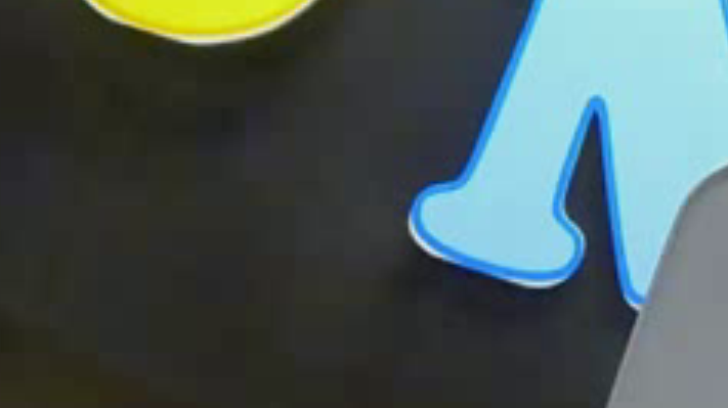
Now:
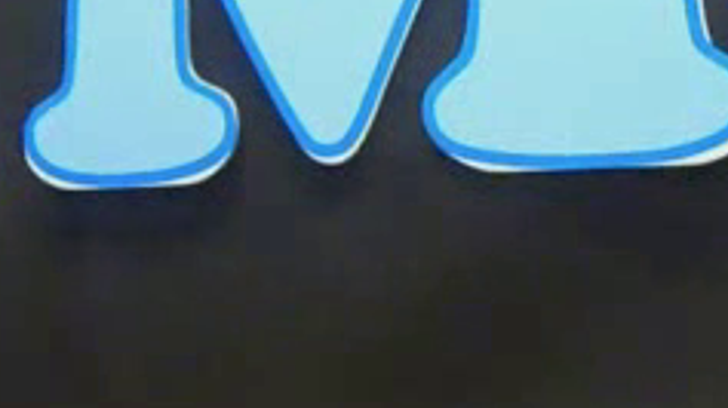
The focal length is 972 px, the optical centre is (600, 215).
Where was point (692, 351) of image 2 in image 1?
out of view
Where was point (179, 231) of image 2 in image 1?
[500, 314]
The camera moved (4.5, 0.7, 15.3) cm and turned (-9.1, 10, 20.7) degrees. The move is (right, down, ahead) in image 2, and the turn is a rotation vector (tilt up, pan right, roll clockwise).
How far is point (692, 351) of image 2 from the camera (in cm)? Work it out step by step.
In image 1: out of view, so can't triangulate
Depth by eye ≈ 45.8 cm
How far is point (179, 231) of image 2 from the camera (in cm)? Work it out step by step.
In image 1: (500, 314)
Lens distortion: too large to triangulate
Depth by eye ≈ 42.6 cm
